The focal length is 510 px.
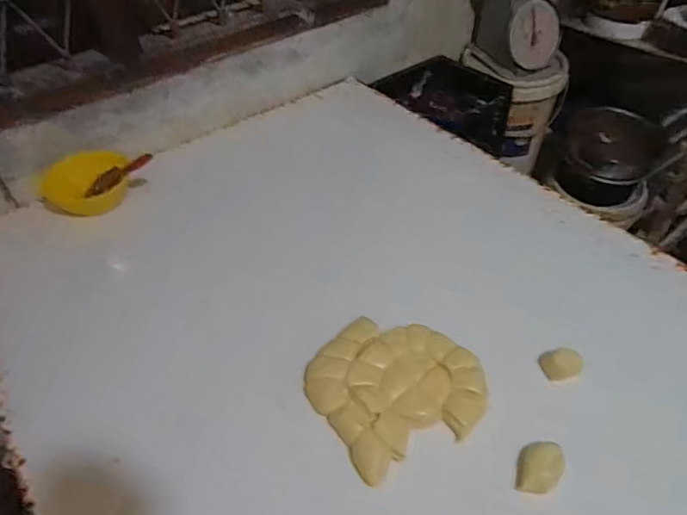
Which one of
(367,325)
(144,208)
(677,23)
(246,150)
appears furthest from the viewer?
(677,23)

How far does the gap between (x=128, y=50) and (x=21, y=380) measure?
0.649 metres

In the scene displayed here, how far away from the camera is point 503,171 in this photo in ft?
3.476

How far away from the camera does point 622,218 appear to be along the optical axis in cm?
160.2

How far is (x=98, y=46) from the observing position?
3.224 feet

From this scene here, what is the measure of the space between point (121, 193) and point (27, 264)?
0.219 metres

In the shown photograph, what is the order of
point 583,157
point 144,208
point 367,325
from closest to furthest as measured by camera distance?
point 367,325 < point 144,208 < point 583,157

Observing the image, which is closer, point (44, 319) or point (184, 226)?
point (44, 319)

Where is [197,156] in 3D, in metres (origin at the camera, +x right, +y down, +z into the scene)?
(-0.323, -0.224, 1.125)

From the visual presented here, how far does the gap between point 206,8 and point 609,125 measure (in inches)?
47.02

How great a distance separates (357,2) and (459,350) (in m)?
0.950

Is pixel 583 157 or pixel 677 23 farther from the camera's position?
pixel 583 157

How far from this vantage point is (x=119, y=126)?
3.473 feet

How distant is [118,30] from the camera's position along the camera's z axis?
3.231 ft

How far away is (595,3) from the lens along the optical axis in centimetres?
148.0

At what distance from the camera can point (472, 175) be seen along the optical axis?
1.106 meters

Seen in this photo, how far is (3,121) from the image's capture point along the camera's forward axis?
95.2 centimetres

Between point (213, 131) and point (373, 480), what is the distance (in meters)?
0.864

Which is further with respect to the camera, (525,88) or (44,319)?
(525,88)

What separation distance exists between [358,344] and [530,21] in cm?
113.1

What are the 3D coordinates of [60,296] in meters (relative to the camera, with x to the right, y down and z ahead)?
(-0.516, 0.072, 0.929)

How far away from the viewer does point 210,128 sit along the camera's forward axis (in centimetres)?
117.6

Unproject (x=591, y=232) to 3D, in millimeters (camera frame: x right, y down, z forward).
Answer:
(458, -47, 942)
